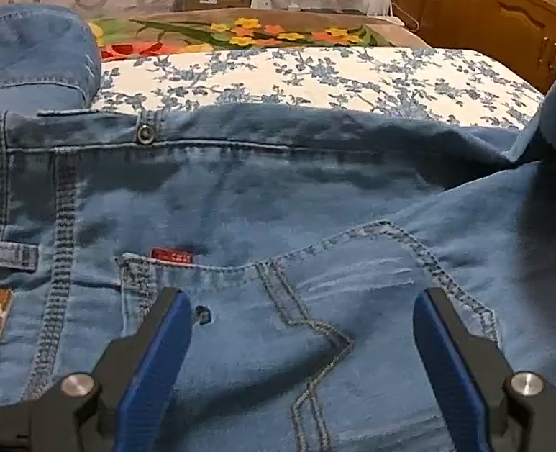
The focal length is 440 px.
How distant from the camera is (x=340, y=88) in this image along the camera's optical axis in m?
0.412

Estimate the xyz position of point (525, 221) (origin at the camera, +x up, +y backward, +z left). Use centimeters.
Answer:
(0.0, -22.7, -14.2)

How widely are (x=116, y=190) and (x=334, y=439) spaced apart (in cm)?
15.3

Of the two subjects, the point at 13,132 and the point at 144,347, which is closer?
the point at 144,347

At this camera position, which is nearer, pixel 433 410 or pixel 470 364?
pixel 470 364

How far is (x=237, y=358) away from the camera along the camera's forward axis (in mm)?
168

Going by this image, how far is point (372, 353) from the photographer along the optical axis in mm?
175

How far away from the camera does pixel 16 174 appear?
18.9 cm

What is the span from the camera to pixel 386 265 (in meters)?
0.202

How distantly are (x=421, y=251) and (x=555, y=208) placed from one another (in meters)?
0.098

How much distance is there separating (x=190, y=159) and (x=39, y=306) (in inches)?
4.23

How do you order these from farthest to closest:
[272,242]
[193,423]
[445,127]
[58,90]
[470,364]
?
[58,90] → [445,127] → [272,242] → [193,423] → [470,364]

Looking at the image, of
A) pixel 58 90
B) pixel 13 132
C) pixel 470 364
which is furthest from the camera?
pixel 58 90

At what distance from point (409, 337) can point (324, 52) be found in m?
0.383

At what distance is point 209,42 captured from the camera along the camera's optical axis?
1.197 metres

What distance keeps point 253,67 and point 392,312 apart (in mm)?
323

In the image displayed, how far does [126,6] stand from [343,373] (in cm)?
212.9

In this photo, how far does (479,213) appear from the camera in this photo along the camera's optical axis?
231mm

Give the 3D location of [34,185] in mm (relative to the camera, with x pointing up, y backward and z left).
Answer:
(17, -195, 121)

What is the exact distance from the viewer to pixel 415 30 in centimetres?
207.9

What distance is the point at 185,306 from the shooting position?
0.113m

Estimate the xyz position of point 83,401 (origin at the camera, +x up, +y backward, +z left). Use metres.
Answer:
(-0.033, -0.071, 0.036)
